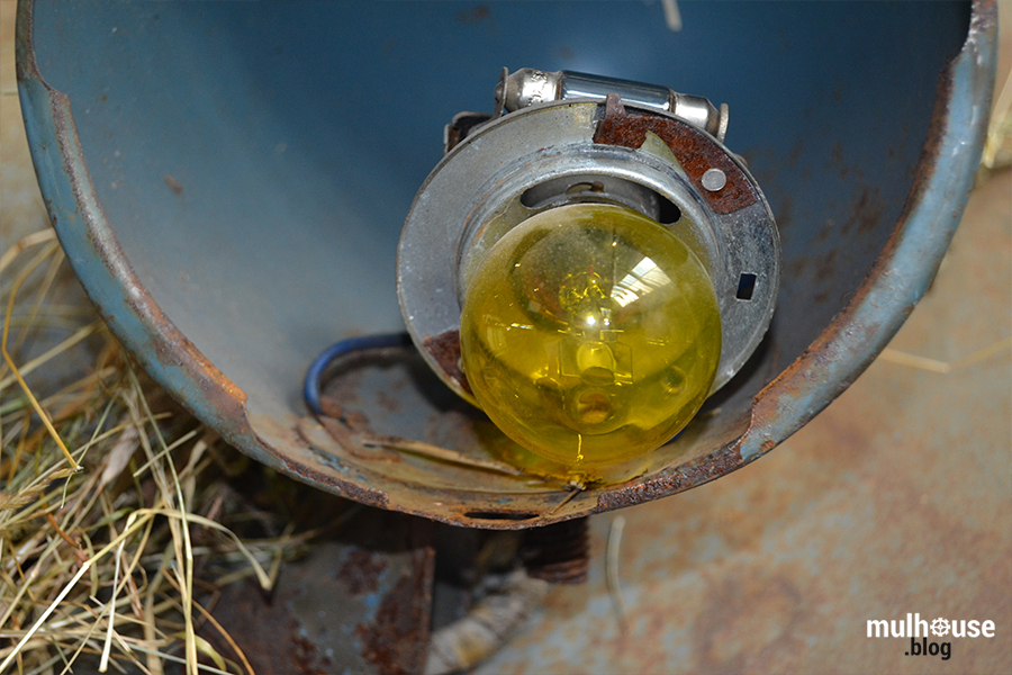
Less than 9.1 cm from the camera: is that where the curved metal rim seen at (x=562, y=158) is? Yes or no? no
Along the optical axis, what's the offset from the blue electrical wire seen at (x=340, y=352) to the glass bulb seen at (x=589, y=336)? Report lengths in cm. approximately -6.3 cm
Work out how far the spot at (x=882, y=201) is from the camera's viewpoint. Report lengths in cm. approximately 21.8 cm
